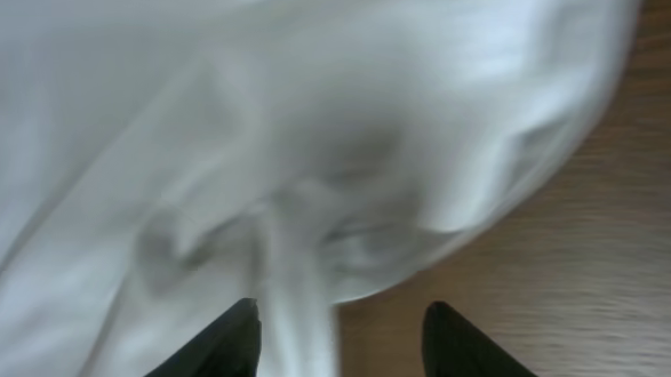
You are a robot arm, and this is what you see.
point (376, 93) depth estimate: 10.6 cm
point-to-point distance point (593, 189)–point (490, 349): 6.1 cm
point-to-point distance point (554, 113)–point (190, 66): 11.0 cm
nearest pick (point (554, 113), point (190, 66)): point (554, 113)
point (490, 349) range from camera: 6.7 cm
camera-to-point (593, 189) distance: 10.0 cm
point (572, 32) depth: 9.2 cm
